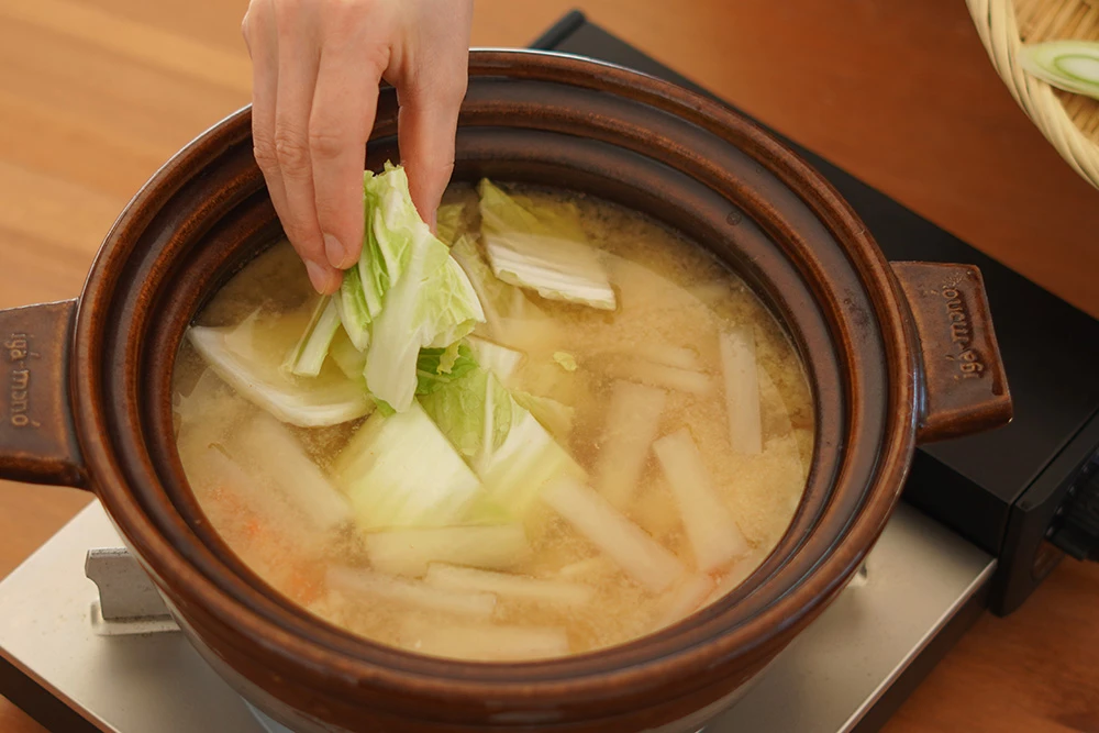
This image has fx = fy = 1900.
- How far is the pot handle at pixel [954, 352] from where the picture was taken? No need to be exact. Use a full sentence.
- Looking through the camera, the pot handle at pixel [954, 352] is about 0.67 m away.
